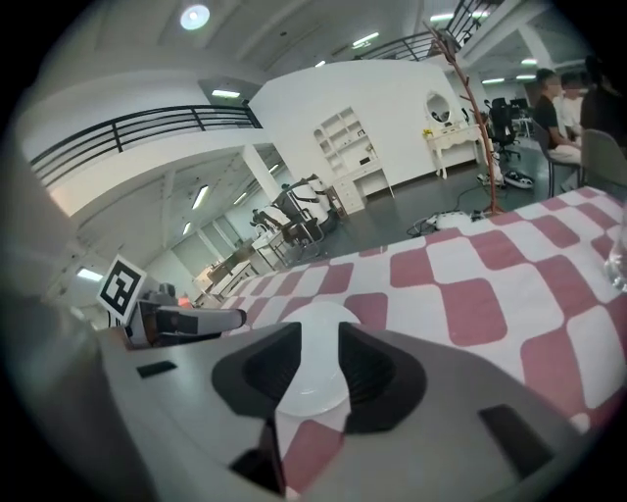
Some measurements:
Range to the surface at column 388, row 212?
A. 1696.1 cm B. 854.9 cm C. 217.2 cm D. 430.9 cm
C

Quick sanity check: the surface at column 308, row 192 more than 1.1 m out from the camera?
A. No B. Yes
B

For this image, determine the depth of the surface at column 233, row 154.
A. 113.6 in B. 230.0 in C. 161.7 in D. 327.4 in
A

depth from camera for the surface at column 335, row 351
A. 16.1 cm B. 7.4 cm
A

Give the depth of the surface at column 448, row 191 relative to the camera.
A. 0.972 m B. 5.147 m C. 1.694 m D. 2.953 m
C

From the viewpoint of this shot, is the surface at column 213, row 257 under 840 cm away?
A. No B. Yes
B

